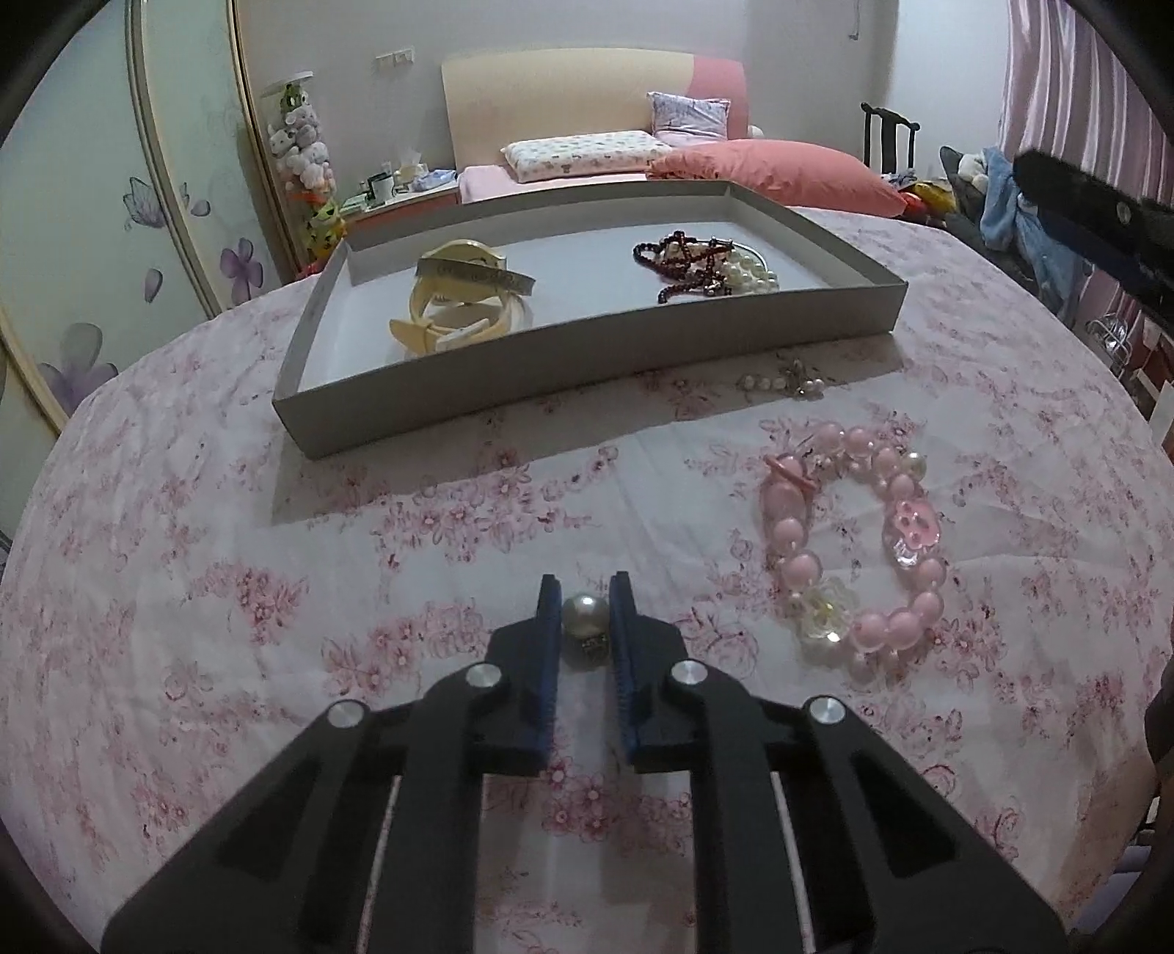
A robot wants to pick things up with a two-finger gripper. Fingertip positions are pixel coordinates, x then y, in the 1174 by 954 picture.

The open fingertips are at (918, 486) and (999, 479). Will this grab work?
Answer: No

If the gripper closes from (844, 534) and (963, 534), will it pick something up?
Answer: Yes

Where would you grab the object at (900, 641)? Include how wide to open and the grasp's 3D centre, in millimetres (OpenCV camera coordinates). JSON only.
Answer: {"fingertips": [[864, 528], [948, 532]], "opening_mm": 42, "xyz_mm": [116, 19, 131]}

